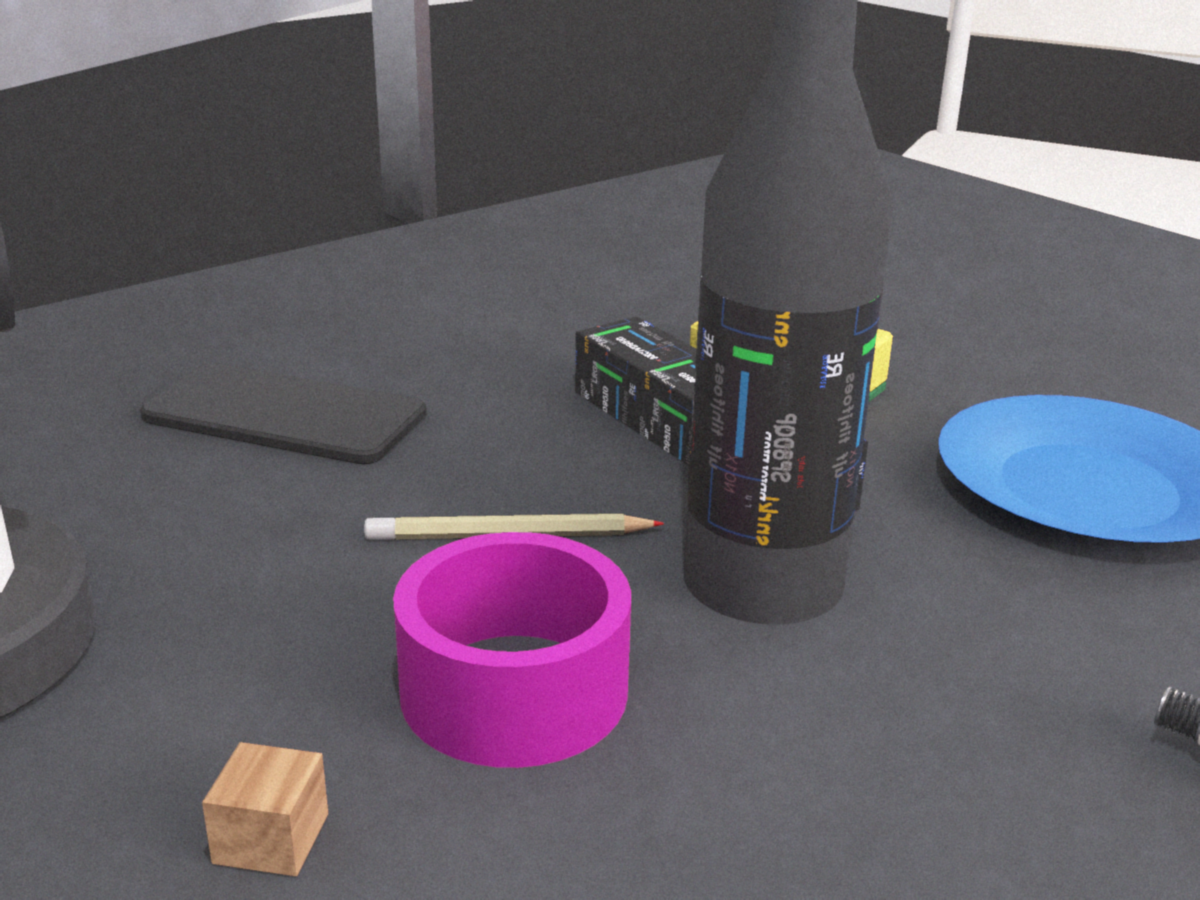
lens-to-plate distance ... 0.72 m
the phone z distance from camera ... 0.75 m
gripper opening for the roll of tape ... 0.09 m
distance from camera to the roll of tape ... 0.49 m
